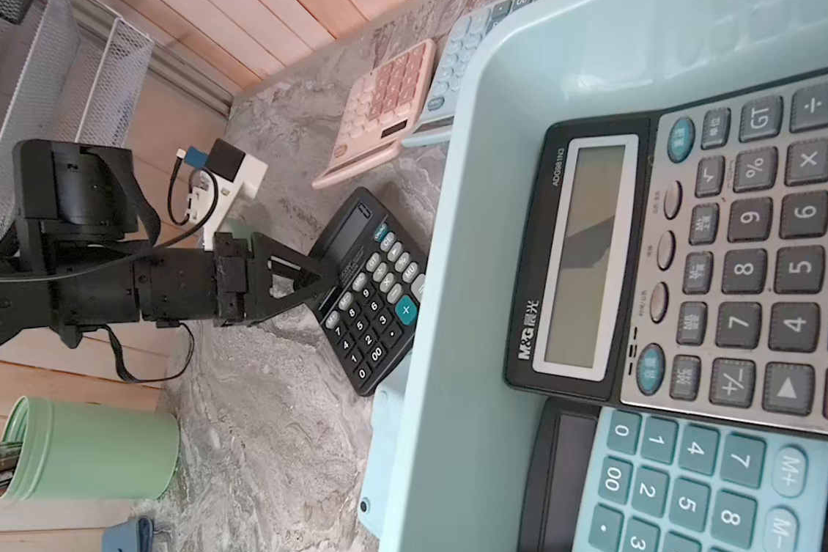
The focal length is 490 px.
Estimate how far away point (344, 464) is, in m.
0.446
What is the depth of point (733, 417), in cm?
19.1
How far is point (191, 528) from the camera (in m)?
0.576
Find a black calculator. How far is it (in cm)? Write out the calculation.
Pixel: (368, 314)
Opposite edges: (326, 334), (410, 237)
Apparent span = √((410 − 326)² + (334 − 237)²) = 128 px
True span ≈ 11.8 cm
Distance from the camera = focal length × true span / apparent span = 490 × 11.8 / 128 = 45.2 cm
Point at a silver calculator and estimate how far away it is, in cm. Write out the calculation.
Pixel: (763, 265)
Opposite edges: (744, 422), (790, 81)
Apparent span = √((790 − 744)² + (422 − 81)²) = 344 px
True span ≈ 13.8 cm
Distance from the camera = focal length × true span / apparent span = 490 × 13.8 / 344 = 19.7 cm
